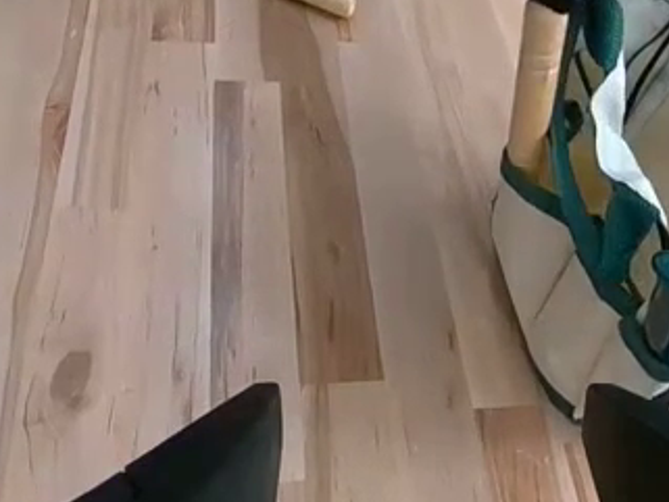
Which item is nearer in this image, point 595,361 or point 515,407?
point 595,361

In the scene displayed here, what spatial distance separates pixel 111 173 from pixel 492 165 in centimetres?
24.3

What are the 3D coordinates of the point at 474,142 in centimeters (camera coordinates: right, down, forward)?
(9.7, -7.4, 46.4)

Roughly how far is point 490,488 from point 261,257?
0.177 meters

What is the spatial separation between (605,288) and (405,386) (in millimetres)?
121

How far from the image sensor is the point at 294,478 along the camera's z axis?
31.3 centimetres

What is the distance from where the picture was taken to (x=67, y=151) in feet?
1.387

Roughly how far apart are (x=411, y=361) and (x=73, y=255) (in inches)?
7.57

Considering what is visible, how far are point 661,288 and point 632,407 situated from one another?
0.502ft

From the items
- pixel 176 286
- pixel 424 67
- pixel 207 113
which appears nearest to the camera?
pixel 176 286

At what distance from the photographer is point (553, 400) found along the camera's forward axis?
0.348 m

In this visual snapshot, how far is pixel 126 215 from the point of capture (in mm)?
398

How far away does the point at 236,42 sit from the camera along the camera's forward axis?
1.647 feet

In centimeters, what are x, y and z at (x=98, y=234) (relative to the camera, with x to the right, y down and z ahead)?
(-13.0, -0.9, 38.7)

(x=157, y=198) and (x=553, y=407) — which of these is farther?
(x=157, y=198)

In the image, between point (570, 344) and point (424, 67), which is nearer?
point (570, 344)

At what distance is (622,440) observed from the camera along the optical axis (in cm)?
8.8

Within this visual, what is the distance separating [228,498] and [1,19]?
50.4cm

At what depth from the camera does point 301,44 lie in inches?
20.02

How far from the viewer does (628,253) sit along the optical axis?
257 millimetres

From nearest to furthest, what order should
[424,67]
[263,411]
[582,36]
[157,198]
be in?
[263,411]
[582,36]
[157,198]
[424,67]

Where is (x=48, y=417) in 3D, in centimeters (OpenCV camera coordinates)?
(-13.3, 7.8, 32.1)

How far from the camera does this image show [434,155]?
17.83 inches
